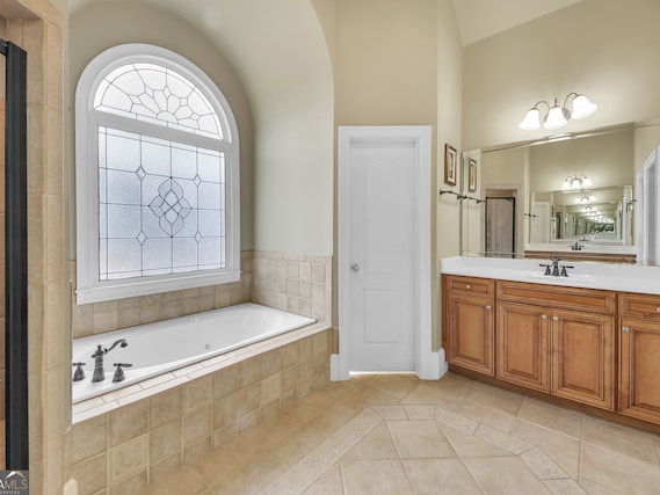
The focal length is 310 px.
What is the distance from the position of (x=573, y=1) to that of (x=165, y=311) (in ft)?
12.9

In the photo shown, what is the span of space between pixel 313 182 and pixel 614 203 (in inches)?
86.1

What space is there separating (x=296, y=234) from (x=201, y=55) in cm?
175

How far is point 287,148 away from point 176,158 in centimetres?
92

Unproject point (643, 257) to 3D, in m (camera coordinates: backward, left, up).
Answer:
(-2.09, -2.09, -0.07)

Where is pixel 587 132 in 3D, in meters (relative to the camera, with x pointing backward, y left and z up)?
(-2.28, -1.88, 0.84)

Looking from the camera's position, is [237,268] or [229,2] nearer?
[229,2]

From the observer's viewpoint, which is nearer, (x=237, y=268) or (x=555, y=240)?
(x=555, y=240)

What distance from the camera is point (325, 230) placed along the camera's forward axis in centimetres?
245

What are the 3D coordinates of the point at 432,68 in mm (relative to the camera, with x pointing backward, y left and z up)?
(-2393, -785, 1382)

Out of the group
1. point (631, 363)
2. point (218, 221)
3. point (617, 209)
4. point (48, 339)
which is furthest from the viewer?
point (218, 221)

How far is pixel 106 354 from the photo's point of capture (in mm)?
1864

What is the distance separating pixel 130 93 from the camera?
230 centimetres

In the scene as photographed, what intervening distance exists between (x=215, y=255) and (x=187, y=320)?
65 cm

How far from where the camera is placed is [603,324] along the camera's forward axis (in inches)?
74.7

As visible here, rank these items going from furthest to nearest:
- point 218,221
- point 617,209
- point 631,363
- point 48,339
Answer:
point 218,221 > point 617,209 > point 631,363 > point 48,339

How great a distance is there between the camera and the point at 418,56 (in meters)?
2.39

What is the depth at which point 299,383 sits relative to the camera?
2.14m

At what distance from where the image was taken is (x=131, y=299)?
228cm

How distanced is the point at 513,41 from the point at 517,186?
47.9 inches

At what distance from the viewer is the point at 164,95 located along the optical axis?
8.12 ft

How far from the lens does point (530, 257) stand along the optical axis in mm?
2550

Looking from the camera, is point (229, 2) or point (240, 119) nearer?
point (229, 2)
